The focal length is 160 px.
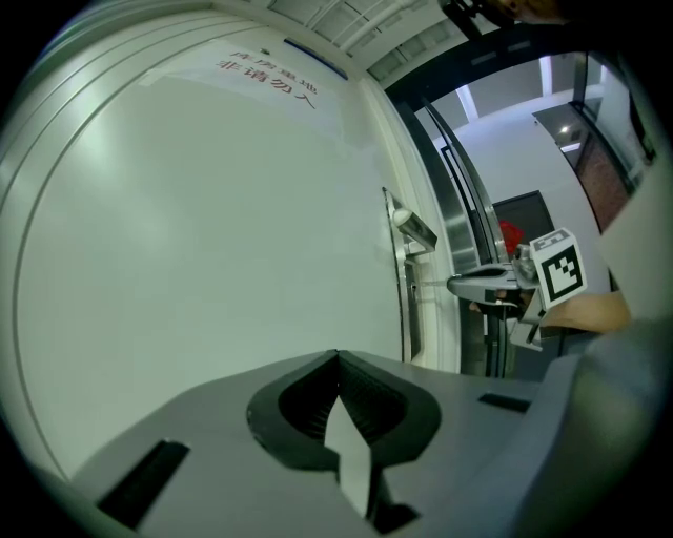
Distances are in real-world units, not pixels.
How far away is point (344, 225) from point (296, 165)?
0.306 ft

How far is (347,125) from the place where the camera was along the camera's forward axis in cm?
27.0

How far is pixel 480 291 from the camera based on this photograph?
7.01 inches

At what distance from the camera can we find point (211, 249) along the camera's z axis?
0.320 feet

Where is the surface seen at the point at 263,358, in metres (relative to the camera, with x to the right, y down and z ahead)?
(-0.058, 0.069, 0.107)

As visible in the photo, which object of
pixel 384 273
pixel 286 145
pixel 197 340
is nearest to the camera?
pixel 197 340

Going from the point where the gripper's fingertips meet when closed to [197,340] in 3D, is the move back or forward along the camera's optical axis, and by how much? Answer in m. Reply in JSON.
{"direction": "back", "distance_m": 0.030}

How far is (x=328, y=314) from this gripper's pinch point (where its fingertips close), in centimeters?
4.9

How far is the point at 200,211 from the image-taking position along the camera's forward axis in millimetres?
94

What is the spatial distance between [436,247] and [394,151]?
305 millimetres

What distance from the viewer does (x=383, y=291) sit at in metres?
0.224

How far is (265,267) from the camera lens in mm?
123

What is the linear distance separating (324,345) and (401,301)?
0.518ft

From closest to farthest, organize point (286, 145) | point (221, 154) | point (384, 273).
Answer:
1. point (221, 154)
2. point (286, 145)
3. point (384, 273)

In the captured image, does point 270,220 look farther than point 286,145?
No

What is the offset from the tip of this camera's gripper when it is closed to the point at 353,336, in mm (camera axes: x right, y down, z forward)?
(10, 23, 61)

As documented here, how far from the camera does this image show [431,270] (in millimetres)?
309

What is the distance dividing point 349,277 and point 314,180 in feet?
0.415

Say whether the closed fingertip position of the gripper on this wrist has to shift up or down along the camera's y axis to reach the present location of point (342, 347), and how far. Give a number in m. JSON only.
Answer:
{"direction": "down", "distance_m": 0.029}

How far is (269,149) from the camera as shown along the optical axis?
14.2 cm

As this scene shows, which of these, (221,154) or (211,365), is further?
(221,154)

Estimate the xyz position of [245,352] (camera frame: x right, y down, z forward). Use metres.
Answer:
(-0.069, 0.061, 0.100)

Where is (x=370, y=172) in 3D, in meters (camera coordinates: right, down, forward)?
(0.063, -0.189, 0.277)

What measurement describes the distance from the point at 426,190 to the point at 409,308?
1.046ft

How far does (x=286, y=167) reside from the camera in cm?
15.3

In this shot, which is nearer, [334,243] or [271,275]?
[271,275]

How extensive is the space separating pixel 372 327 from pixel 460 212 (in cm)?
60.9
